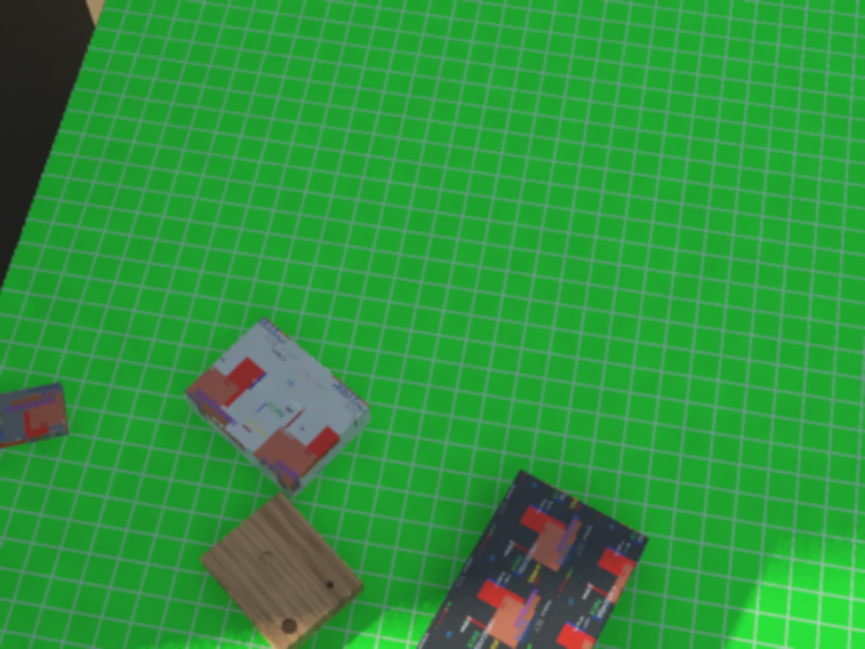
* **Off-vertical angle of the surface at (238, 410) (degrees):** 90
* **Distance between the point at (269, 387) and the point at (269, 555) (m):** 0.13
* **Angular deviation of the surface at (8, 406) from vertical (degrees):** 90
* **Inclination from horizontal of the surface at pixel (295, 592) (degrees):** 0
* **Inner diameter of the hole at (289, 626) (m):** 0.01
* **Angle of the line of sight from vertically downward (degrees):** 26
